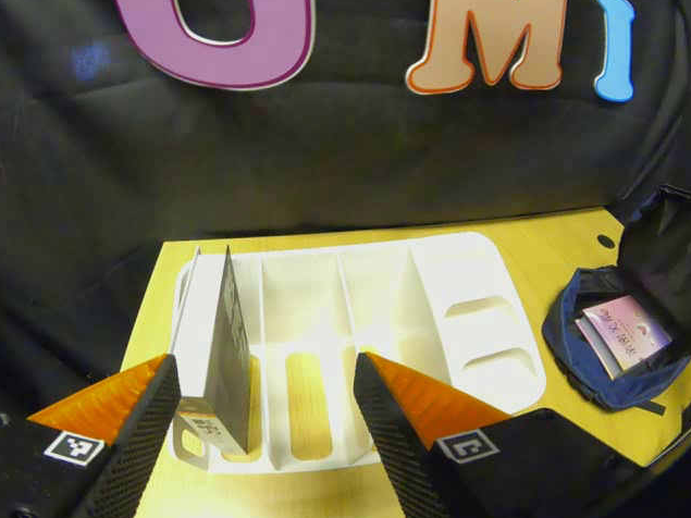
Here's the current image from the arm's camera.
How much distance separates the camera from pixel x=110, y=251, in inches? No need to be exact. Approx. 20 in
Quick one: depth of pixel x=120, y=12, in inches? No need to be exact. Approx. 9 in
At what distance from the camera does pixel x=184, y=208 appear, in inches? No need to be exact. Approx. 20 in
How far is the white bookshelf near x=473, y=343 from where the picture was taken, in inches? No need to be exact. Approx. 13 in
